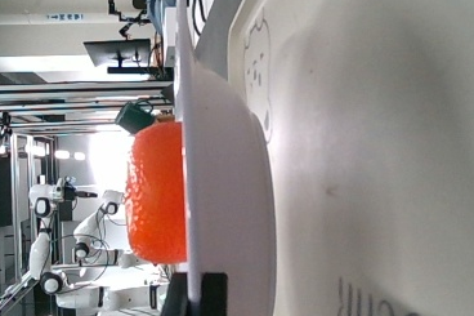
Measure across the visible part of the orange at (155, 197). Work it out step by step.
Physical span ≈ 5.7 cm
Endpoints: (155, 123), (155, 263)
Span in pixels = 263 − 123 = 140 px
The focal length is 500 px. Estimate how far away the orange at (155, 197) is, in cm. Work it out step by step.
Distance = focal length × physical span ÷ span in pixels = 500 × 5.7 ÷ 140 = 20.4 cm
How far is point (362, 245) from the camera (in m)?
0.193
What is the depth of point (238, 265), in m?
0.161
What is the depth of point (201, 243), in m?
0.152
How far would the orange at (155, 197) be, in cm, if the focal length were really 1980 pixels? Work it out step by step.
Distance = focal length × physical span ÷ span in pixels = 1980 × 5.7 ÷ 140 = 80.6 cm
